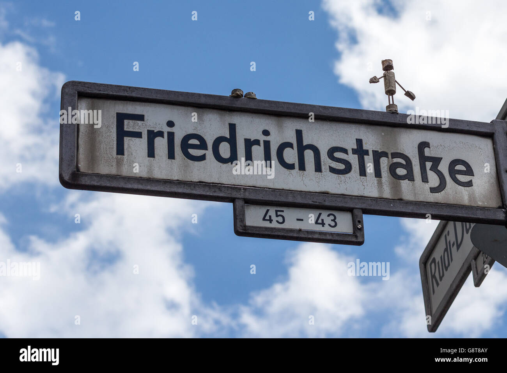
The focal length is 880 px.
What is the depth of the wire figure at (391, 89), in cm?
478.1
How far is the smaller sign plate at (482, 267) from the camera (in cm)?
554.7
